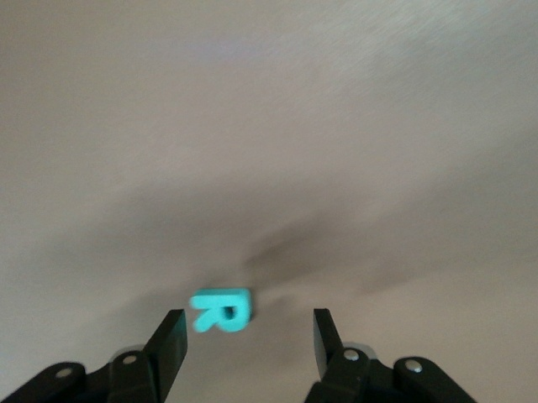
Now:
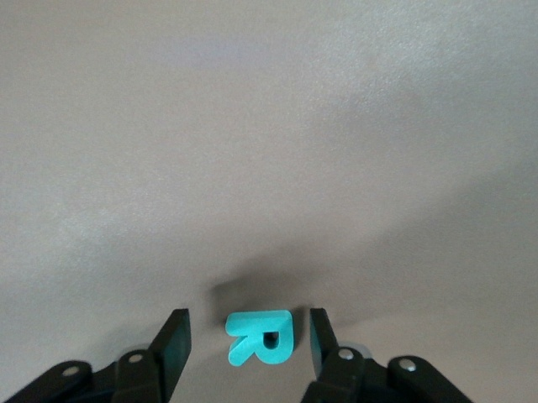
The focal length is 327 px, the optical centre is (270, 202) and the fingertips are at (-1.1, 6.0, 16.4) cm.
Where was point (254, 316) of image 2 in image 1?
[216, 293]
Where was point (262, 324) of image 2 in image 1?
[223, 300]
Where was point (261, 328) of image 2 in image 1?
[221, 303]
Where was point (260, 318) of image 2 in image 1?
[221, 295]
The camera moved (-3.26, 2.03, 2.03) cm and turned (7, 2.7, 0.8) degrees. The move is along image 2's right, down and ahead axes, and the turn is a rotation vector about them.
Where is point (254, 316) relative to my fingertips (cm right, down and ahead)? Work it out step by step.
In image 1: (216, 293)
Lens distortion: small
Corrected for the turn = (216, 293) rotated by (-7, -2.7, -0.8) degrees = (199, 340)
Parallax in x = 199 - 254 = -55 px
Pixels from centre = 199 - 270 = -71 px
Depth = (focal length · move right - pixels from centre · move ahead) / parallax = (327 · (-3.26) - (-71) · 2.03) / (-55) = (-1066.02 - (-144.13)) / (-55) = -921.89 / (-55) = 16.8 cm
Right of the camera = (x - centre x) · depth / focal length = (254 - 270) · 16.8 / 327 = -0.8 cm
Down from the camera = (y - centre y) · depth / focal length = (316 - 202) · 16.8 / 327 = 5.9 cm
Offset = (right, down, depth) - fingertips = (-0.8, 5.9, 16.8) - (-1.1, 6.0, 16.4) = (0.3, -0.1, 0.4) cm
Is that point where the fingertips would close? yes
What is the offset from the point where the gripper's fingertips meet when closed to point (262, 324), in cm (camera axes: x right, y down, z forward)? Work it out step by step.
In image 1: (223, 300)
Lens distortion: small
Corrected for the turn = (223, 300) rotated by (-7, -2.7, -0.8) degrees = (206, 347)
Parallax in x = 206 - 262 = -56 px
Pixels from centre = 206 - 270 = -64 px
Depth = (focal length · move right - pixels from centre · move ahead) / parallax = (327 · (-3.26) - (-64) · 2.03) / (-56) = (-1066.02 - (-129.92)) / (-56) = -936.1 / (-56) = 16.7 cm
Right of the camera = (x - centre x) · depth / focal length = (262 - 270) · 16.7 / 327 = -0.4 cm
Down from the camera = (y - centre y) · depth / focal length = (324 - 202) · 16.7 / 327 = 6.2 cm
Offset = (right, down, depth) - fingertips = (-0.4, 6.2, 16.7) - (-1.1, 6.0, 16.4) = (0.7, 0.2, 0.3) cm
Is that point where the fingertips would close? yes
